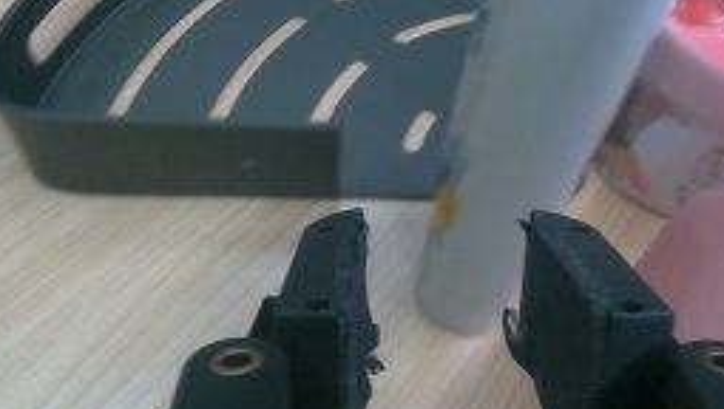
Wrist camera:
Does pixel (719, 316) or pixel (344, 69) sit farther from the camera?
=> pixel (344, 69)
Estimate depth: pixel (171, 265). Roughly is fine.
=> 22 cm
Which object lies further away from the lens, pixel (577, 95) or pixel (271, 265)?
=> pixel (271, 265)
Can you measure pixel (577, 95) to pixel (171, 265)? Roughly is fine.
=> 15 cm
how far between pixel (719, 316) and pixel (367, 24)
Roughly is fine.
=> 21 cm
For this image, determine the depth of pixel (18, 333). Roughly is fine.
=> 20 cm
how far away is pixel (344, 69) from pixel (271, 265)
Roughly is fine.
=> 10 cm
